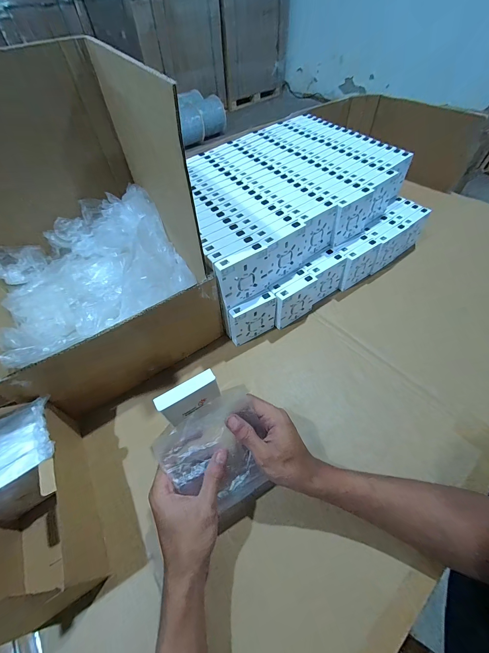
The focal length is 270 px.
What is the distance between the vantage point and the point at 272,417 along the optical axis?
12.71 inches

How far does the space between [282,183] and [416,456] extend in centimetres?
51.4

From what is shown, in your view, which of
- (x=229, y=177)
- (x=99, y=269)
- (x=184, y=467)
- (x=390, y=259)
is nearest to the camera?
(x=184, y=467)

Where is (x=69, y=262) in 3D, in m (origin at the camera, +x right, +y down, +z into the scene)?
(-0.312, -0.113, 0.481)

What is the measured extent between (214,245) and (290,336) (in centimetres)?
22.1

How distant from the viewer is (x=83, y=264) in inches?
19.06

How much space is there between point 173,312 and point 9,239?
0.316 metres

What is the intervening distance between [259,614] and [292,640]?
0.126ft

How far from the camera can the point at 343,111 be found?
0.804 metres

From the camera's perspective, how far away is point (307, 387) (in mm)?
459

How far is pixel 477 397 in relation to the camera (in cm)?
41.8

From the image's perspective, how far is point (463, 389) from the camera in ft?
1.407

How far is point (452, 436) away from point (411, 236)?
0.431 meters

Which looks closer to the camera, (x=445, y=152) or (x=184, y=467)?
(x=184, y=467)

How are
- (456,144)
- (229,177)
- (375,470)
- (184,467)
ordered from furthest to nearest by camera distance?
(456,144) → (229,177) → (375,470) → (184,467)

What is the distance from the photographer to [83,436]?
1.376 feet

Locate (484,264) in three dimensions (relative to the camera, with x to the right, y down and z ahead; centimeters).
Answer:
(73.3, -19.1, 82.6)

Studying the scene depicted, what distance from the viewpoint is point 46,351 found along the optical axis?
12.96 inches

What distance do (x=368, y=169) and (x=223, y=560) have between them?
0.692 m

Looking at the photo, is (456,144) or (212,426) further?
(456,144)

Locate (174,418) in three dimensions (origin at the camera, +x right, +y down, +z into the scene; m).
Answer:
(-0.098, 0.129, 0.379)

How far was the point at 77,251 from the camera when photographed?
49.0cm

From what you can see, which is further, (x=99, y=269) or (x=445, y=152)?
(x=445, y=152)
